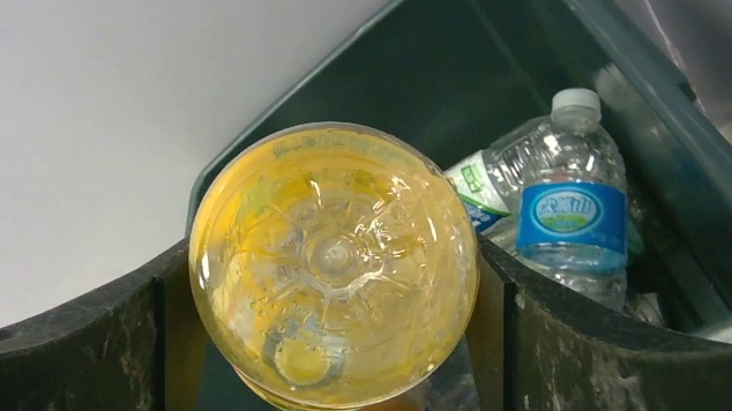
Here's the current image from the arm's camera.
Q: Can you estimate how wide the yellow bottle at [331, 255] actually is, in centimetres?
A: 6.3
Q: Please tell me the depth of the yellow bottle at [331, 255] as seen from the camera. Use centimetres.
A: 11.1
